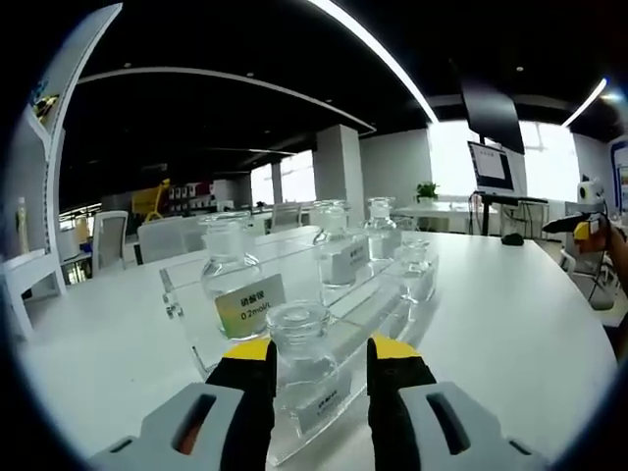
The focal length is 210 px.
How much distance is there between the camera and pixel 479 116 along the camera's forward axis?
565mm

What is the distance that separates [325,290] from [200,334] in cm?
11.3

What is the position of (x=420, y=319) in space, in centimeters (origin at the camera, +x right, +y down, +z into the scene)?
(13.2, 10.6, 23.7)

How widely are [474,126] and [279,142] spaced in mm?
5219

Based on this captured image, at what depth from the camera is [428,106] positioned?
111.86 inches

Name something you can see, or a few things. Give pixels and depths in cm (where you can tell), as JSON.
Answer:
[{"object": "clear acrylic rack", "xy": [184, 307]}, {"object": "larger bottle", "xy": [230, 267], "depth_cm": 12.8}, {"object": "small clear glass reagent bottle", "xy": [299, 343]}]

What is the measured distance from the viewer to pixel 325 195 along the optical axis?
458.0 centimetres

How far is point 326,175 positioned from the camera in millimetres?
4467

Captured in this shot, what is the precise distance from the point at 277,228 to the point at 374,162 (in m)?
3.65

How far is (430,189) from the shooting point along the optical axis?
8.349ft

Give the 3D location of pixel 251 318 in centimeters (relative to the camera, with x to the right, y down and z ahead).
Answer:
(-4.5, 5.2, 12.4)

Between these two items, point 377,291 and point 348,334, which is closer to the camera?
point 348,334

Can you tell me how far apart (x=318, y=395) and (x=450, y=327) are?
196mm

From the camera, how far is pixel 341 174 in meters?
4.20

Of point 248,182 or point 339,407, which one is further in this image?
point 248,182

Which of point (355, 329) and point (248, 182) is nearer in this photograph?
point (355, 329)

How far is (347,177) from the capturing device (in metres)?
4.23

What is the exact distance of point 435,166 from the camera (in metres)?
4.07
